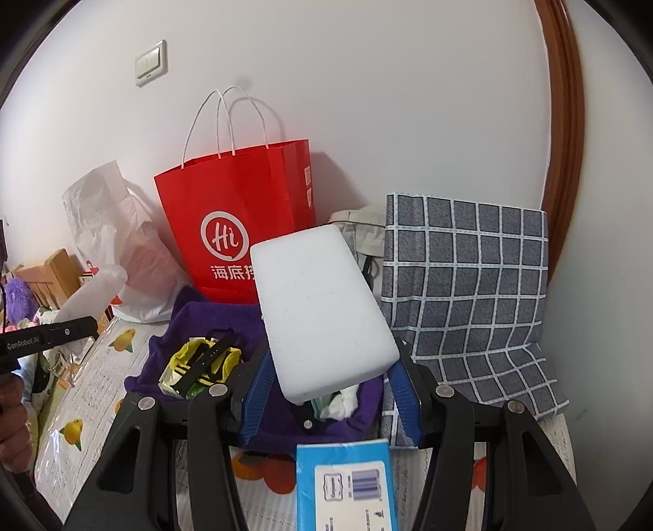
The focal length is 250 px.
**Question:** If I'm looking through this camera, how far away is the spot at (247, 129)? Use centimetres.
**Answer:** Close to 36.2 cm.

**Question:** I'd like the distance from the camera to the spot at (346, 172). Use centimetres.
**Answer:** Looks like 40.1 cm.

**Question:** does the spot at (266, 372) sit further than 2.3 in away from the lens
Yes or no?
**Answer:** Yes.

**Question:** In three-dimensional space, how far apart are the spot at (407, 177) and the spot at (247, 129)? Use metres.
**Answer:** The distance is about 0.290 m.

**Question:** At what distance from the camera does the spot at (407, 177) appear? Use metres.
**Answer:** About 0.395 m from the camera.

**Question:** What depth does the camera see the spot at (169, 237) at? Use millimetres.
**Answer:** The camera is 490 mm from the spot at (169, 237).

